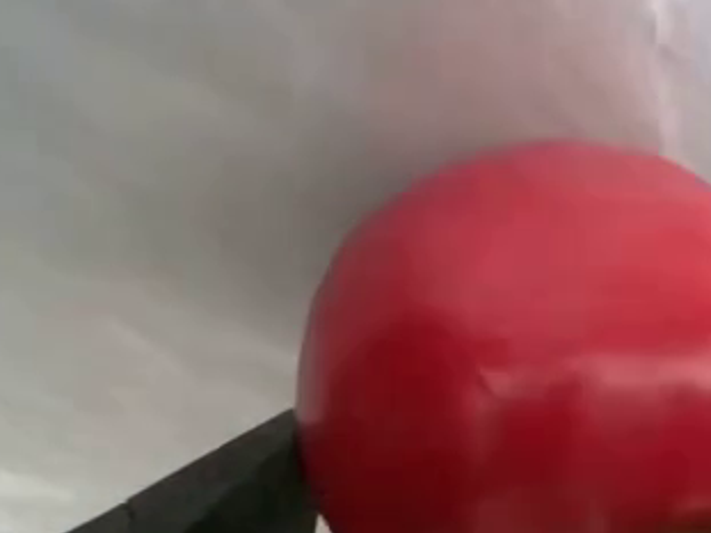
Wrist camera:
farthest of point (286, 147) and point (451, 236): point (286, 147)
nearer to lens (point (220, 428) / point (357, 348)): point (357, 348)
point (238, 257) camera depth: 4.7 in
